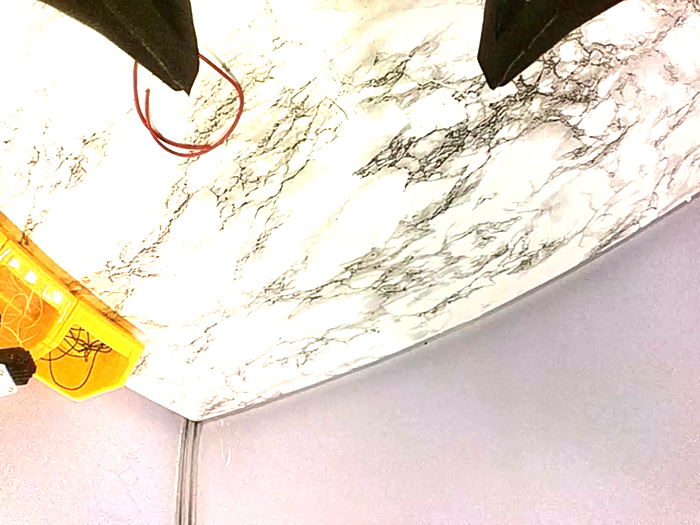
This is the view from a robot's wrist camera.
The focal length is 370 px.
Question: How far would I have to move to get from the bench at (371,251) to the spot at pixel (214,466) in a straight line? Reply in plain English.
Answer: About 56.6 cm apart.

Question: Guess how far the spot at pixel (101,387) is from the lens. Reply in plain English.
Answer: I'd say 43.6 cm.

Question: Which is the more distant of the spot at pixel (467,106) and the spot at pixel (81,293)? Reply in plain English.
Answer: I think the spot at pixel (81,293).

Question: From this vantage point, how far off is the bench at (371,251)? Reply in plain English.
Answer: It's roughly 42.5 cm from the lens.

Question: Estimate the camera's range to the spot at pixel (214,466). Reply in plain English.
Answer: Close to 63.8 cm.

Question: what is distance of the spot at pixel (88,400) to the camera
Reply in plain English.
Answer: Close to 53.7 cm.

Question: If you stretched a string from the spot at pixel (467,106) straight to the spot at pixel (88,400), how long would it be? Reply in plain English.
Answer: They're about 75.3 cm apart.

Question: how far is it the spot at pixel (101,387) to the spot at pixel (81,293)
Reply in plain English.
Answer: Straight line: 14.3 cm.

